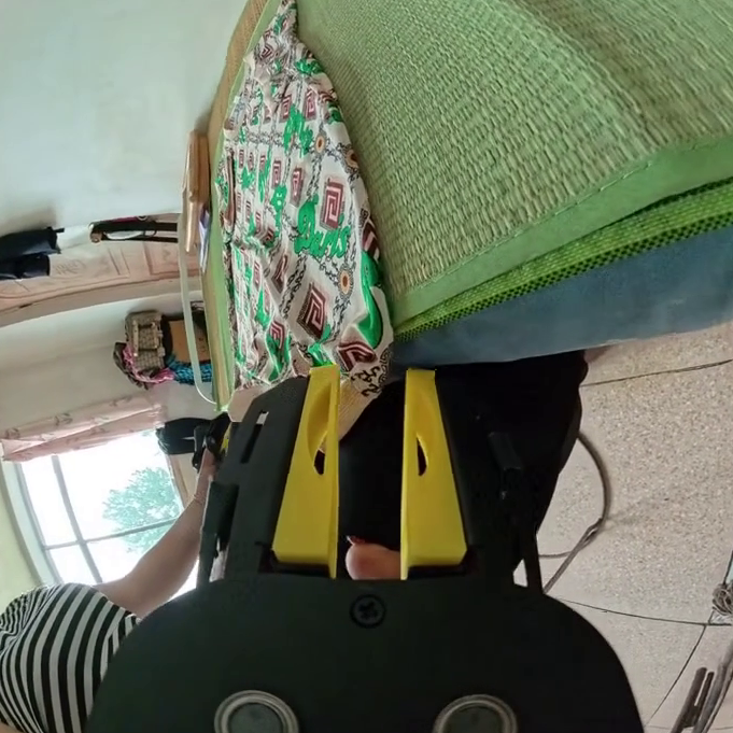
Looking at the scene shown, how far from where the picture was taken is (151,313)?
241.9 cm

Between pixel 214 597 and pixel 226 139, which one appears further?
pixel 226 139

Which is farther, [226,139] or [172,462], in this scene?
[172,462]

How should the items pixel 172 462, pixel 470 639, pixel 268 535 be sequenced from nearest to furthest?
pixel 470 639
pixel 268 535
pixel 172 462

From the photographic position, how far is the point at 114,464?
2927 mm

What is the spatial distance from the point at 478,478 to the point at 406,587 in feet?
0.12

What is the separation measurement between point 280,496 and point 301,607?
0.098ft

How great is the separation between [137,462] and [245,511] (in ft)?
14.22

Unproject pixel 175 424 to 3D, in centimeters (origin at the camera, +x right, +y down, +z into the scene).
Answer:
(-229.7, 67.6, 316.5)

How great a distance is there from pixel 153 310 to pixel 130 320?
9.72 inches

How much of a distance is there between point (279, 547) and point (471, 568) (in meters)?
0.04

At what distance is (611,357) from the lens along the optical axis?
54.8 centimetres

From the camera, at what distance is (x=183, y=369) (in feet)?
9.06

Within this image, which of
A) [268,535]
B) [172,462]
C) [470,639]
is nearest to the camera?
[470,639]

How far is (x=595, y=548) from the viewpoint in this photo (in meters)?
0.61

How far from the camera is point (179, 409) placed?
3.29 m

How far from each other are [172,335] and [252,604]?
10.631 ft

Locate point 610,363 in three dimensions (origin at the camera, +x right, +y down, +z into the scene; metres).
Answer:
(0.555, -0.013, 0.553)

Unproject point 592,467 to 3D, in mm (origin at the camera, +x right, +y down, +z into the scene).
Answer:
(591, 257, 627)

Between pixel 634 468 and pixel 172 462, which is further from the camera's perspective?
pixel 172 462

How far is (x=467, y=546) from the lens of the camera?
0.06 m

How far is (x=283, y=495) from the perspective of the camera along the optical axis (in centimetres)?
6.9

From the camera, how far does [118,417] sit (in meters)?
2.99
